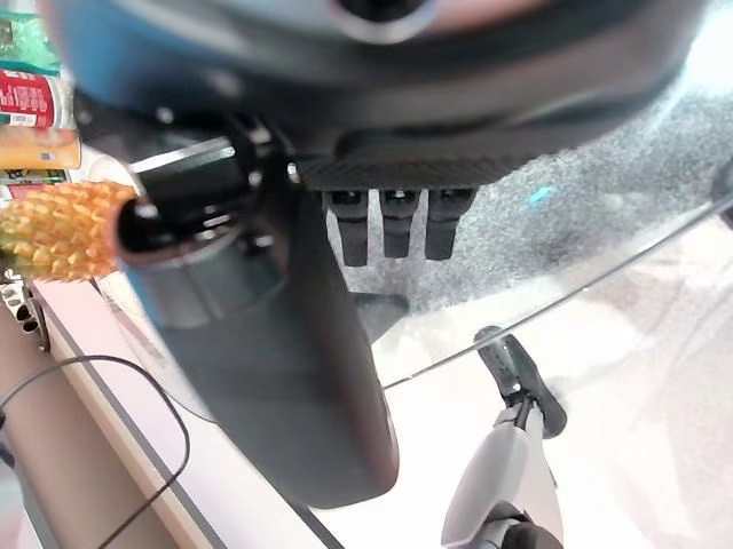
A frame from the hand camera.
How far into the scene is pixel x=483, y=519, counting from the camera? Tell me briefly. The camera depth at pixel x=483, y=519 is 27.2 centimeters.
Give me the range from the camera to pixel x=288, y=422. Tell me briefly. In camera coordinates, pixel x=288, y=422 has a depth of 6.7 centimeters.
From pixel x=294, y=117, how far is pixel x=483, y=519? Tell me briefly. The estimated distance from pixel x=483, y=519 to pixel x=294, y=117 is 32.4 centimeters.
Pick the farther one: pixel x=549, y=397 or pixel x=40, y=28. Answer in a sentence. Checking pixel x=549, y=397 against pixel x=40, y=28, the farther from the camera turns out to be pixel x=549, y=397.
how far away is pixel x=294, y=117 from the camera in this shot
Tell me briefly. From the lens, pixel x=294, y=117 is about 5.0 centimeters away.
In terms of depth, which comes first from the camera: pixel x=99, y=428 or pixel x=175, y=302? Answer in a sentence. Comparing how far pixel x=99, y=428 and pixel x=175, y=302 are from the camera, the nearer is pixel x=175, y=302.
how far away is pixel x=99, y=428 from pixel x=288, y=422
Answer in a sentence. The actual distance between pixel x=288, y=422 and pixel x=99, y=428 is close to 159.6 centimeters.
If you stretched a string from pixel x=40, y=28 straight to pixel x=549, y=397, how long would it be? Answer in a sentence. Pixel x=549, y=397 lies at a distance from pixel x=40, y=28 of about 84.0 centimeters.
